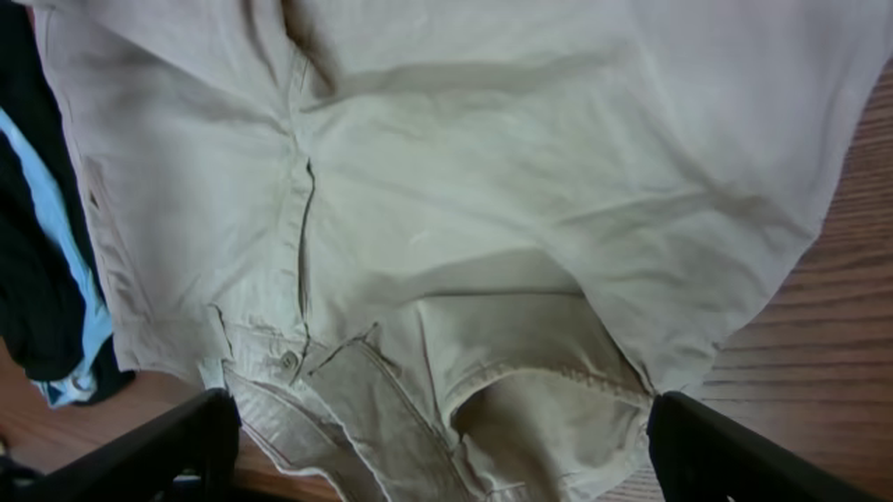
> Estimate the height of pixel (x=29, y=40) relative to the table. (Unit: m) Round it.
0.00
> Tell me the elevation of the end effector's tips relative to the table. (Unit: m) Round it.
0.18
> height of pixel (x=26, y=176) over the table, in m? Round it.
0.02
